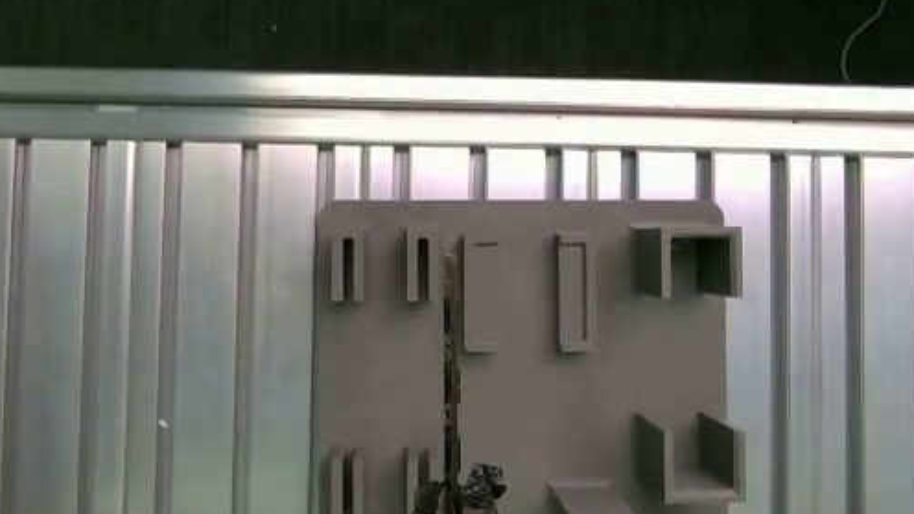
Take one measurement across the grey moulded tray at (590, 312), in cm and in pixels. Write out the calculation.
True size: about 20.6 cm
Edges: (316, 394), (725, 394)
Size in the image = 725 - 316 = 409 px
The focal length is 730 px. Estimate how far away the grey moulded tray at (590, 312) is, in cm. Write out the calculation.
Depth = focal length * true size / size in the image = 730 * 20.6 / 409 = 36.8 cm
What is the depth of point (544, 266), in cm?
36.9
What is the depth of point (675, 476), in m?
0.346
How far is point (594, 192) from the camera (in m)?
0.380
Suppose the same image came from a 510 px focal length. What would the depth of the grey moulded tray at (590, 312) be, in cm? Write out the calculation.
Depth = focal length * true size / size in the image = 510 * 20.6 / 409 = 25.7 cm
